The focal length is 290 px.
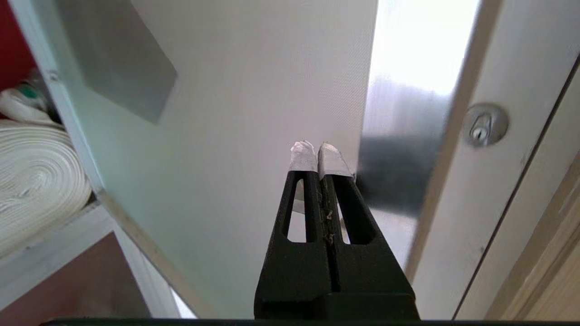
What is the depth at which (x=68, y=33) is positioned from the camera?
0.416 meters

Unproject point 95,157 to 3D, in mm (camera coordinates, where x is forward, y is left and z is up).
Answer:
(567, 383, 10)

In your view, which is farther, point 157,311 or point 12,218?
point 157,311

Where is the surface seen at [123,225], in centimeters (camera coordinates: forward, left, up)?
(59.8, 34.5, -13.0)

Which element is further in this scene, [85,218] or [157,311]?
[157,311]

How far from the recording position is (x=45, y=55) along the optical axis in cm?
46.0

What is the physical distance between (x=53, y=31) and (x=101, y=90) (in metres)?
0.120

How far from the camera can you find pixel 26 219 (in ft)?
1.702

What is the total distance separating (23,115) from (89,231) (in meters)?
0.245

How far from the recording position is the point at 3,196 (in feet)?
1.604

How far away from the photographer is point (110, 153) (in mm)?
514

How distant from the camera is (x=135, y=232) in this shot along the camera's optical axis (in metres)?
0.594

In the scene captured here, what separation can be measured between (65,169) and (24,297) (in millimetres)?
236

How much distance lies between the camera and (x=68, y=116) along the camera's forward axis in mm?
517

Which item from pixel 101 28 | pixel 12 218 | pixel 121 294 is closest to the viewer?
pixel 101 28

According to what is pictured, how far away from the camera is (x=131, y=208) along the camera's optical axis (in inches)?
22.69

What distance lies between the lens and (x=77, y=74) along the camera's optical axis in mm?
451

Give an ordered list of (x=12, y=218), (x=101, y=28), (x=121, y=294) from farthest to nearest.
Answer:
(x=121, y=294) > (x=12, y=218) > (x=101, y=28)

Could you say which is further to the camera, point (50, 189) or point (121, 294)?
point (121, 294)

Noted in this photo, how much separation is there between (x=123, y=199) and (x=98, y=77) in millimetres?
261

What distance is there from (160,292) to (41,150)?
0.504 meters

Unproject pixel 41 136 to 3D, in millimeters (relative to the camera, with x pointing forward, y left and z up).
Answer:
(517, 447, 47)

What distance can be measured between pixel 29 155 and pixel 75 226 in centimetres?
15.5
